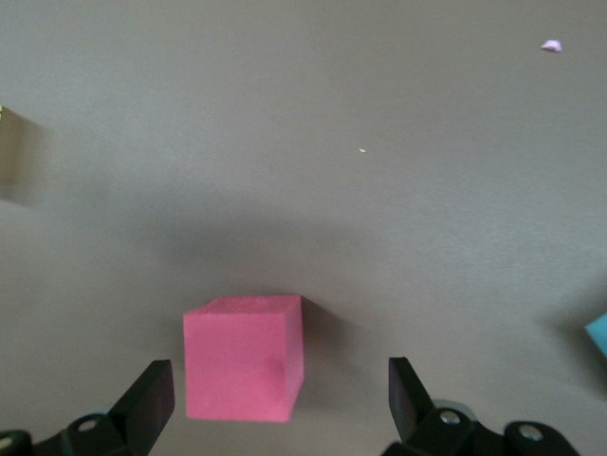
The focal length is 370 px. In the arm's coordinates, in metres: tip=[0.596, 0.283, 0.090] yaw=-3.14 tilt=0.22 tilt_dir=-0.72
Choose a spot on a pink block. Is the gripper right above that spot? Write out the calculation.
Pink block: pixel (245, 339)
Going straight down, the gripper lands at: (310, 319)
Offset right in the picture ≈ -0.027 m
Offset up in the picture ≈ 0.001 m
Picture right, in the arm's axes = (cos(yaw), sin(yaw)) = (cos(-3.14), sin(-3.14)) = (-1.000, -0.002)
Picture up, in the arm's axes = (-sin(yaw), cos(yaw)) = (0.002, -1.000)
Move = offset right * picture right + offset up * picture up = -0.027 * (-1.000, -0.002) + 0.001 * (0.002, -1.000) = (0.027, -0.001) m
Target = tip + move = (0.596, 0.283) + (0.027, -0.001) = (0.623, 0.282) m
Length of the move = sqrt(0.027^2 + (-0.001)^2) = 0.027 m
Lined up (within 0.02 m)? 0.027 >= 0.02, so no
